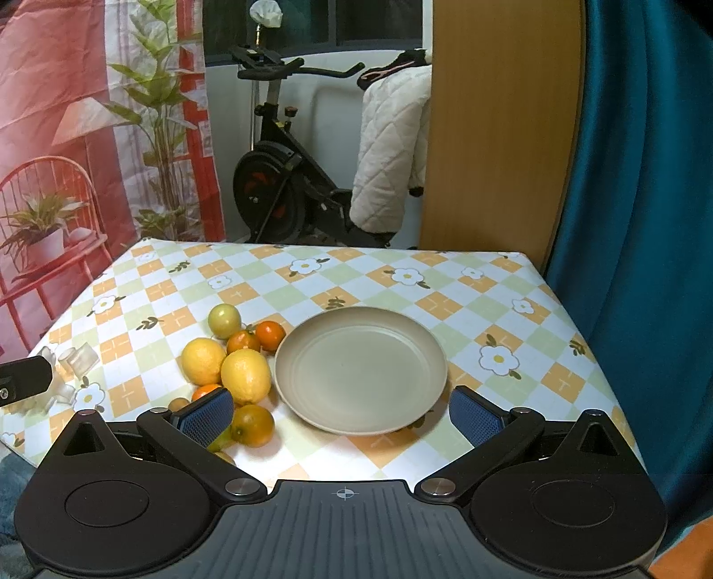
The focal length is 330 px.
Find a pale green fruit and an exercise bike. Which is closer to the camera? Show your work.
Pale green fruit: at (223, 318), depth ≈ 42.6 cm
Exercise bike: at (285, 196), depth ≈ 138.3 cm
Comparison: 42.6 < 138.3
Closer to the camera: pale green fruit
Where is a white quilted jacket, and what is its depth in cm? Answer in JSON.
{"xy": [397, 103], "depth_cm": 75.8}
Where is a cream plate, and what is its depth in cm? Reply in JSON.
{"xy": [360, 370], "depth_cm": 39.7}
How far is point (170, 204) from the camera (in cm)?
108.7
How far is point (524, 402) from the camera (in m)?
0.347
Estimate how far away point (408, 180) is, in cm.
89.2
